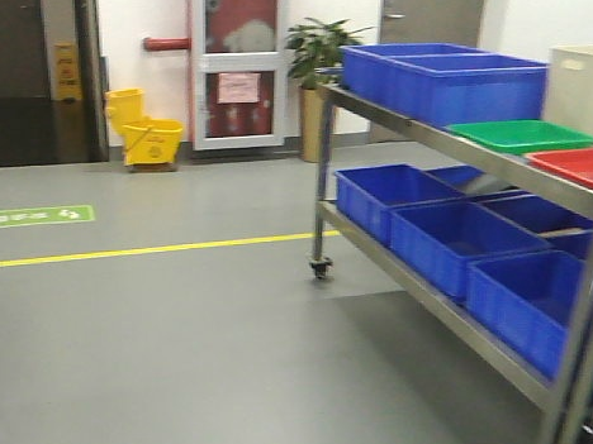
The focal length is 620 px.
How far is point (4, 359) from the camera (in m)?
2.351
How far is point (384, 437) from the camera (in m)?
1.959
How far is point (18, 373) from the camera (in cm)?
226.5
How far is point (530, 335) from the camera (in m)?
1.601
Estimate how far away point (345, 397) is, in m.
2.050
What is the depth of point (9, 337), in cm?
244.5
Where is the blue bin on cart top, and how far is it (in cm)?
(441, 84), 195.3 cm
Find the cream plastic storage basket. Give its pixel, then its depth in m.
(580, 79), 1.721 m
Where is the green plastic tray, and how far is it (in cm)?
(535, 134), 185.3 cm
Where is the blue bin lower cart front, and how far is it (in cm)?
(530, 309), 160.0 cm
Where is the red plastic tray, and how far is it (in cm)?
(578, 163), 156.6 cm
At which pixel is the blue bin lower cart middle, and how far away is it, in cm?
(451, 235), 228.0 cm
